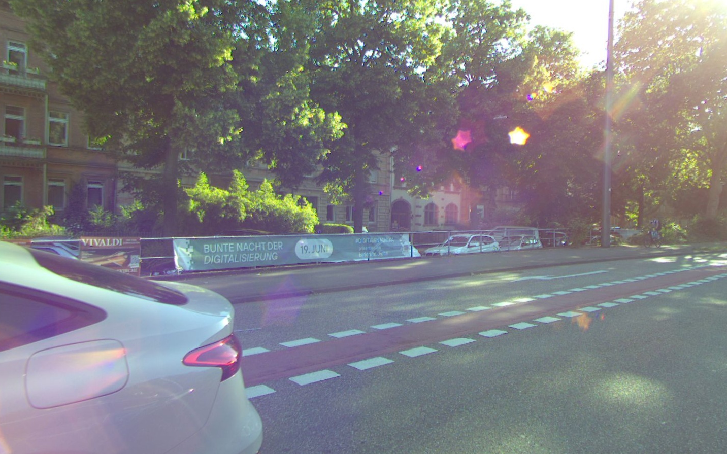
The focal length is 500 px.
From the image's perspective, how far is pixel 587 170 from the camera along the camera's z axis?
125 feet

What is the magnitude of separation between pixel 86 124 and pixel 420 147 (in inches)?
572

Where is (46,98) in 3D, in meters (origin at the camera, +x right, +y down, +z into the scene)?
(-17.76, -6.91, 27.14)

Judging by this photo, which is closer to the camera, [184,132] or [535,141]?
[184,132]

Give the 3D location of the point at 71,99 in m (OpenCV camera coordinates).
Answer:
(-11.38, -4.79, 18.92)

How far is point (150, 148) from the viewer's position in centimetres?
1938

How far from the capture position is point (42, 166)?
26.1 metres

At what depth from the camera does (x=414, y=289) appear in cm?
1076

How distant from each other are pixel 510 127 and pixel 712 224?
15633mm

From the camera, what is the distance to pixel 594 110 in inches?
1435

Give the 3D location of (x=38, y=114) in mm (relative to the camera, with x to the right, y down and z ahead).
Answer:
(-18132, -6049, 26987)

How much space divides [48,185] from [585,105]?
32.6 m

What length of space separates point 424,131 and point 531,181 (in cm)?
2120

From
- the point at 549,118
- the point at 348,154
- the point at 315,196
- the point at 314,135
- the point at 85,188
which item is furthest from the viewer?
the point at 315,196

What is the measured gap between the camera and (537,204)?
4323 centimetres

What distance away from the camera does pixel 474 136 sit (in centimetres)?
3119

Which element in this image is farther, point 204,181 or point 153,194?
point 204,181

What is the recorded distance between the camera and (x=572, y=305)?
8.89 m

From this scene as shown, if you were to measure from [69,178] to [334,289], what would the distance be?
963 inches

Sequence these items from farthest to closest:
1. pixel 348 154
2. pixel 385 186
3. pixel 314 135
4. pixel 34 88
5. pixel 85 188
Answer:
pixel 385 186
pixel 85 188
pixel 34 88
pixel 348 154
pixel 314 135

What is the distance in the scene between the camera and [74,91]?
1712cm

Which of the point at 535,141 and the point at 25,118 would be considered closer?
the point at 25,118

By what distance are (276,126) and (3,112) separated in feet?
63.2
